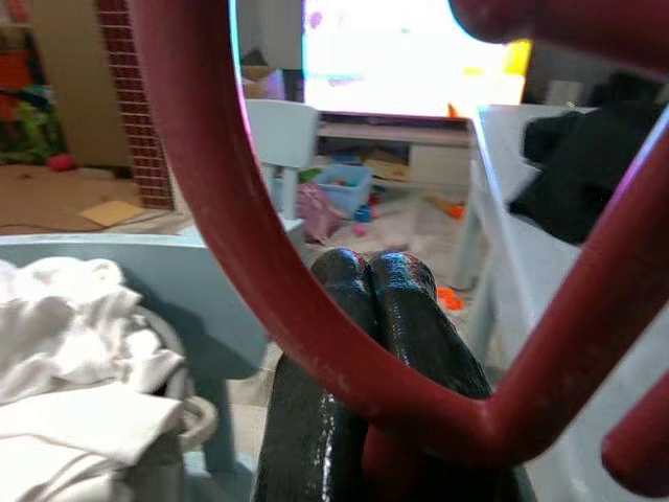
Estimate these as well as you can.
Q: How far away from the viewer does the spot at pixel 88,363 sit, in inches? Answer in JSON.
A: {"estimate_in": 13.8}
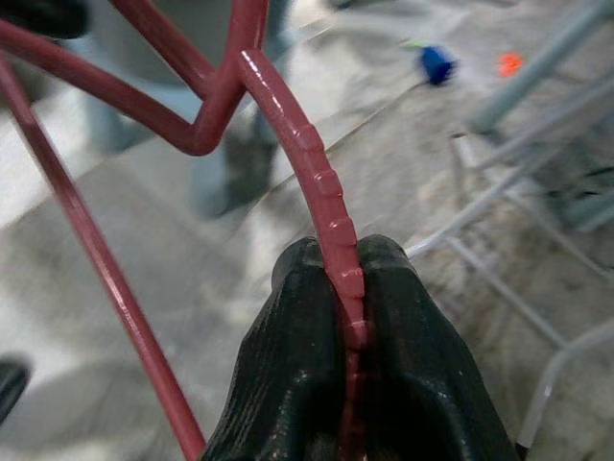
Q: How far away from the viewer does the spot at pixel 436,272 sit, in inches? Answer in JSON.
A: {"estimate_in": 37.0}
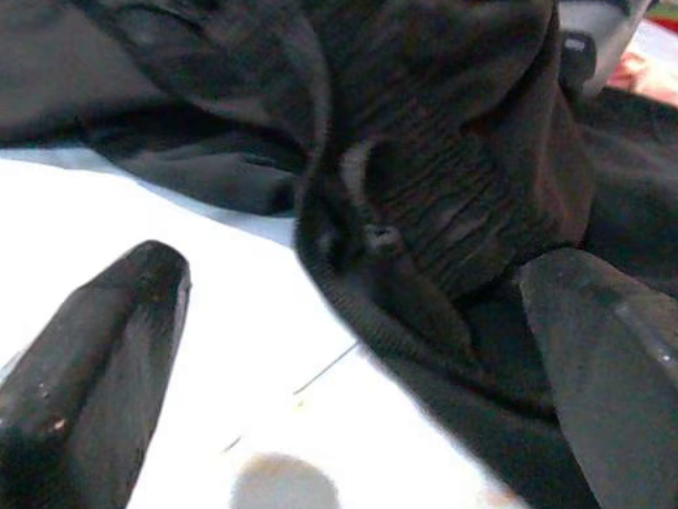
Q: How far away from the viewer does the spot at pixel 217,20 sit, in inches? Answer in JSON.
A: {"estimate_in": 6.6}
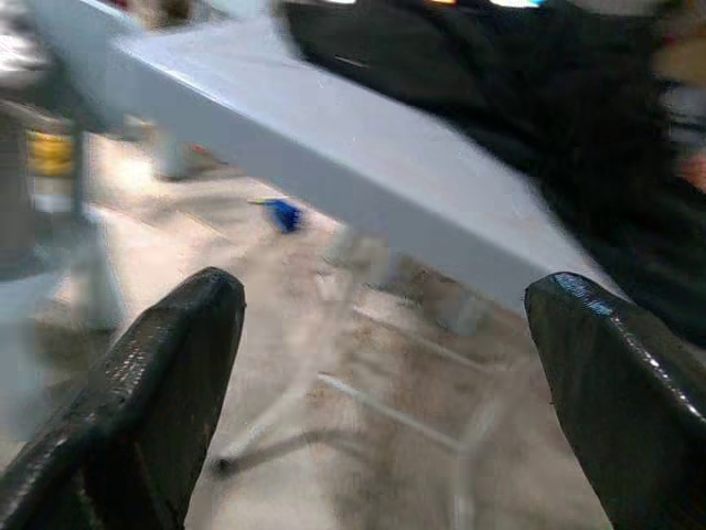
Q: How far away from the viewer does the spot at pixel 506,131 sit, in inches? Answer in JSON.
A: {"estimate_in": 15.6}
